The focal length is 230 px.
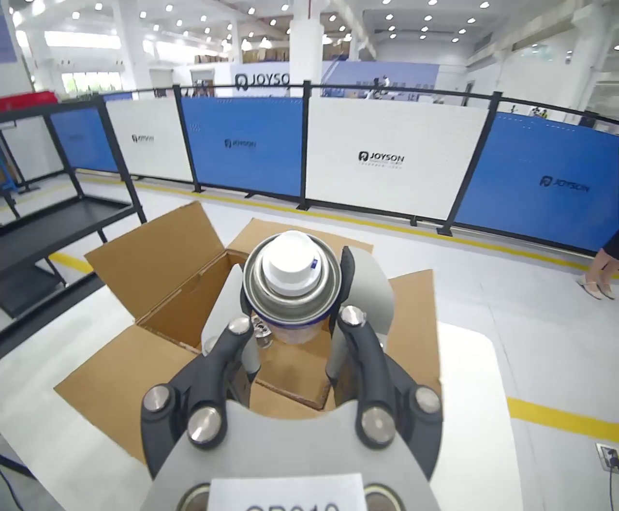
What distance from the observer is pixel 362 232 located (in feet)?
7.226

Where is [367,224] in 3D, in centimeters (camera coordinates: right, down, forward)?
(64.5, -33.0, 234.5)

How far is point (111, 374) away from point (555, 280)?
260.9 cm

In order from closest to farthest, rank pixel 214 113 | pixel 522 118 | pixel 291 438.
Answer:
pixel 291 438 < pixel 522 118 < pixel 214 113

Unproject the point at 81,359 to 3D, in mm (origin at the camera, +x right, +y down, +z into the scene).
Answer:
(-463, 210, 472)

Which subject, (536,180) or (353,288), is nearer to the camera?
(353,288)

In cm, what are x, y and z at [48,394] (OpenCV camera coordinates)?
(-48.1, 25.3, 41.0)

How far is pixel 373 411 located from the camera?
0.060 m

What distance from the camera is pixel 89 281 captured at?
1.022 meters

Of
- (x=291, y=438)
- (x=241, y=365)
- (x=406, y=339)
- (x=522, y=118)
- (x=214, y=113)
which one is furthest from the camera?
(x=214, y=113)

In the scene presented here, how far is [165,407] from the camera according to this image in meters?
0.067

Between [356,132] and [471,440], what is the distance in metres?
2.292

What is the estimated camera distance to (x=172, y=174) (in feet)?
9.953

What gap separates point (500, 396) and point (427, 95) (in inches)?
92.66

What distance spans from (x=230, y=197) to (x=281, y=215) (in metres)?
0.827

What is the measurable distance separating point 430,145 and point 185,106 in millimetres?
2569

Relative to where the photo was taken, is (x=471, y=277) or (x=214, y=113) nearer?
(x=471, y=277)

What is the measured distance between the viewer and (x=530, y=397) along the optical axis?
1.033 meters

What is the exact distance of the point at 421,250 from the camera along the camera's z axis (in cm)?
197.2

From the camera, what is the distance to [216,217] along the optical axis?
7.767 ft

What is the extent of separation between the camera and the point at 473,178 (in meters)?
1.982

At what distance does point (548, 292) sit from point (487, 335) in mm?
794

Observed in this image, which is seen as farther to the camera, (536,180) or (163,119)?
(163,119)
